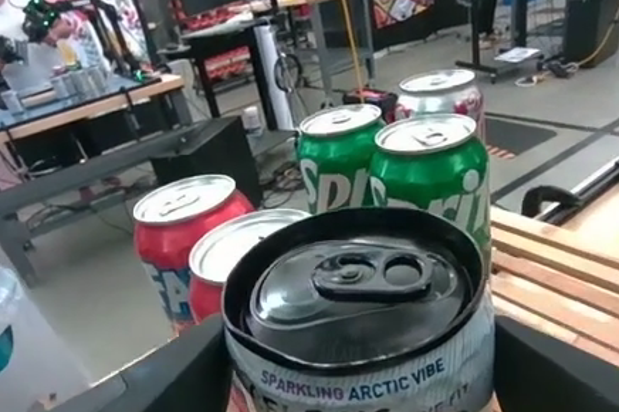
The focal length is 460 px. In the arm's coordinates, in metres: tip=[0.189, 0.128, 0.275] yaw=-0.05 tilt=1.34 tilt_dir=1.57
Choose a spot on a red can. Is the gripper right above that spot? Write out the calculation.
Red can: pixel (199, 201)
Spot straight below the gripper: (361, 335)
Offset right in the picture ≈ -0.071 m
Offset up in the picture ≈ 0.117 m
Picture right, in the arm's axes = (cos(yaw), sin(yaw)) = (cos(-0.05), sin(-0.05)) = (0.999, -0.050)
Picture up, in the arm's axes = (-sin(yaw), cos(yaw)) = (0.050, 0.999)
Move = offset right × picture right + offset up × picture up = -0.071 × (0.999, -0.050) + 0.117 × (0.050, 0.999) = (-0.065, 0.120) m
Target = tip + move = (0.189, 0.128) + (-0.065, 0.120) = (0.124, 0.248) m
Length of the move = √((-0.065)² + 0.120²) = 0.136 m
Lined up (within 0.02 m)? 0.136 ≥ 0.02, so no
